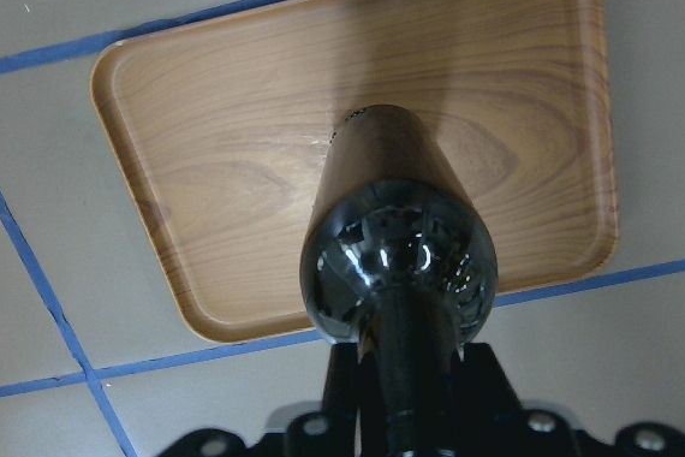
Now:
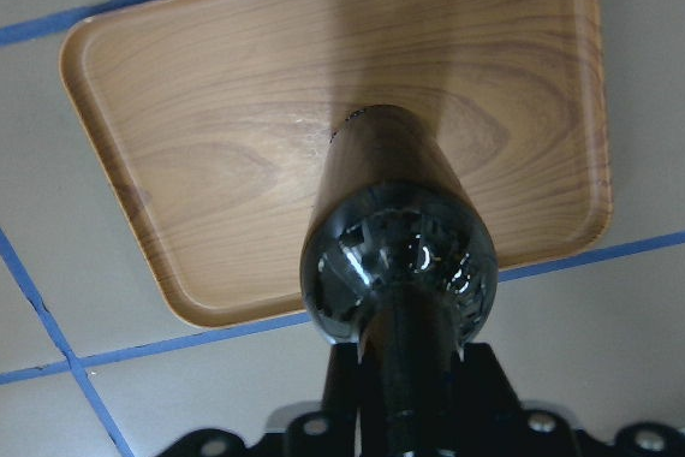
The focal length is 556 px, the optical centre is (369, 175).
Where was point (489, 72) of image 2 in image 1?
[499, 99]
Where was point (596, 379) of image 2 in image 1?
[604, 405]
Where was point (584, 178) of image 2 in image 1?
[591, 203]
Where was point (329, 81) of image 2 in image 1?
[344, 104]
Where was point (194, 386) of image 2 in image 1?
[205, 401]
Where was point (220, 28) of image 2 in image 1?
[242, 53]
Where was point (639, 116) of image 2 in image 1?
[645, 143]
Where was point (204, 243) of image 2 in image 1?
[220, 259]
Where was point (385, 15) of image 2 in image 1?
[399, 43]
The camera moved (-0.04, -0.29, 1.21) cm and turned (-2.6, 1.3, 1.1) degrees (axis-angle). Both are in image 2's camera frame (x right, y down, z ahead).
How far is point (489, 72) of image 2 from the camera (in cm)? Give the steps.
In image 1: (499, 99)
Lens distortion: small
Corrected for the turn = (499, 99) rotated by (2.6, -1.3, -1.1) degrees = (485, 71)
Parallax in x = 485 − 489 = -4 px, too small to triangulate
Depth by eye ≈ 33.3 cm
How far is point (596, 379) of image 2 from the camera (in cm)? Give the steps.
In image 1: (604, 405)
Lens distortion: small
Corrected for the turn = (604, 405) rotated by (2.6, -1.3, -1.1) degrees = (589, 370)
Parallax in y = 370 − 379 = -9 px, too small to triangulate
Depth by eye ≈ 44.6 cm
